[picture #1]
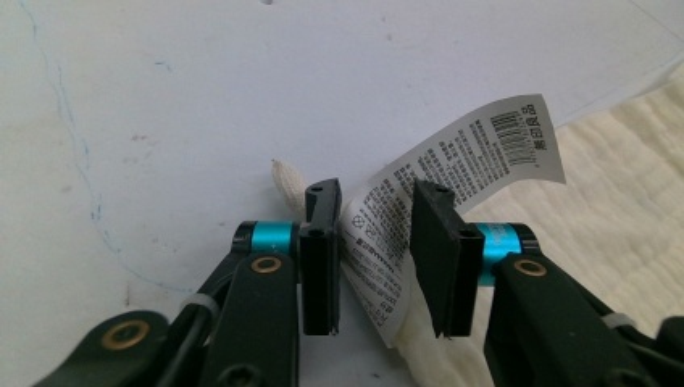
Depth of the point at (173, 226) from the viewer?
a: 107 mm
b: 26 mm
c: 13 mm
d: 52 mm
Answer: a
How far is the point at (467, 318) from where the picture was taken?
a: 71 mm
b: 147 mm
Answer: a
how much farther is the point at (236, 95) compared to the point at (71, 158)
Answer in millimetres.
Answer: 20 mm
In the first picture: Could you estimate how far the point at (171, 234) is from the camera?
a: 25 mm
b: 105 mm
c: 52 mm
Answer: b
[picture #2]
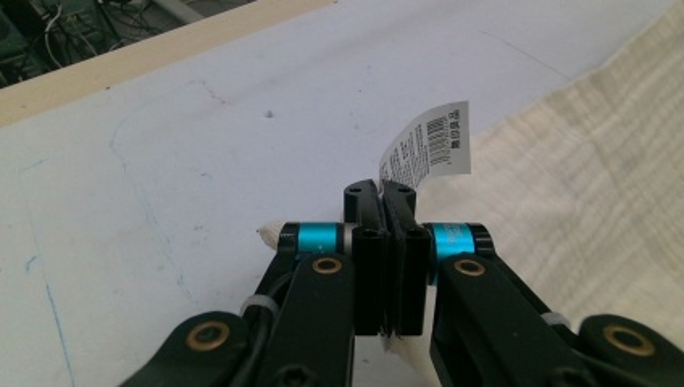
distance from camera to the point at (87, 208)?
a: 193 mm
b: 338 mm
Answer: a
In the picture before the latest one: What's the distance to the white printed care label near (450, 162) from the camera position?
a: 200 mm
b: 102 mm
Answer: b
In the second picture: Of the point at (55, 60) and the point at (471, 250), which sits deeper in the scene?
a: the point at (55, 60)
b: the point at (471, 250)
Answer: a
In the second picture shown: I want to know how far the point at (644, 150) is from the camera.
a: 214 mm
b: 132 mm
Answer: a
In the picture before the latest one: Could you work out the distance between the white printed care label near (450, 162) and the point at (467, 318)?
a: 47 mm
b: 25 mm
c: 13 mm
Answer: a
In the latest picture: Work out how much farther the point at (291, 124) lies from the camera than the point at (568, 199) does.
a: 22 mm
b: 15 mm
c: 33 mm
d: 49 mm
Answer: c
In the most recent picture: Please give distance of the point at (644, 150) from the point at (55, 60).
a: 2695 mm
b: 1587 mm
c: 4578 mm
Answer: b
